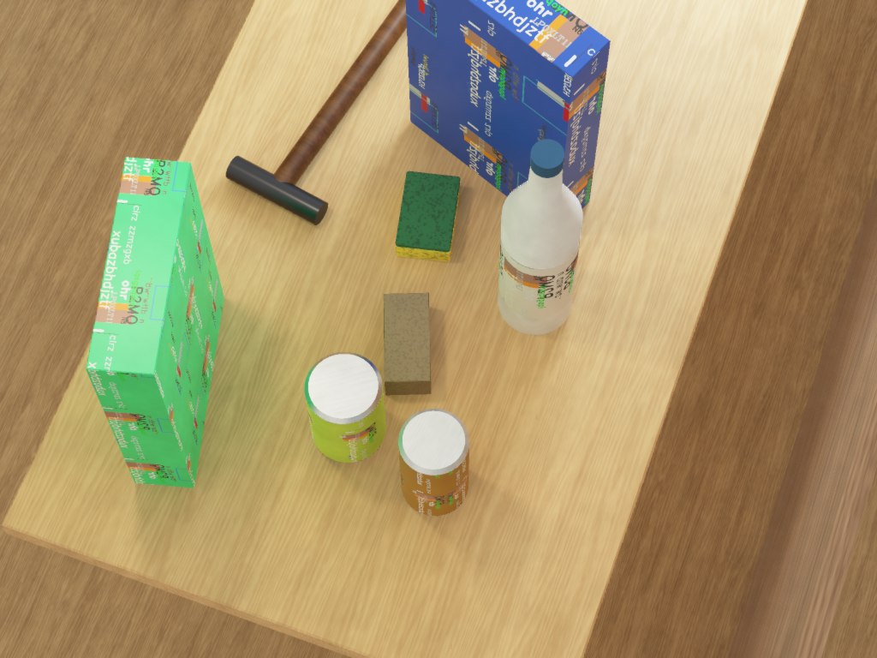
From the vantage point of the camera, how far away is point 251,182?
6.636 ft

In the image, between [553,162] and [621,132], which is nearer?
[553,162]

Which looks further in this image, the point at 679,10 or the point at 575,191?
the point at 679,10

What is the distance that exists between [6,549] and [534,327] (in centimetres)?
112.6

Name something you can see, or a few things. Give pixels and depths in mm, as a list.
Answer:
- box (157, 323): 1671 mm
- sponge (427, 216): 1997 mm

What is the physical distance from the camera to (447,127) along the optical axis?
2.02m

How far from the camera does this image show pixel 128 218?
1.71m

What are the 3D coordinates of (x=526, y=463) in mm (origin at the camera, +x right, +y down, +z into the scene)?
(86, 132, 1914)

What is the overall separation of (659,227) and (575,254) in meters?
0.20

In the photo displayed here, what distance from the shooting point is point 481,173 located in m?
2.04

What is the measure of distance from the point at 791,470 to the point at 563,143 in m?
0.92

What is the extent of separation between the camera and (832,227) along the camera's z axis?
9.759 feet

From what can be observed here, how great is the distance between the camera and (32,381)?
2877 millimetres

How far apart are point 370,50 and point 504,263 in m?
0.35

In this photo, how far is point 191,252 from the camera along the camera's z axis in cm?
178.0

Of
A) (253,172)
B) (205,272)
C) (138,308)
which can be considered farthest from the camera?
(253,172)

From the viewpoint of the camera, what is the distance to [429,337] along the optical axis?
6.343 ft

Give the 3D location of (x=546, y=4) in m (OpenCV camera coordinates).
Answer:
(0.099, -0.296, 1.774)
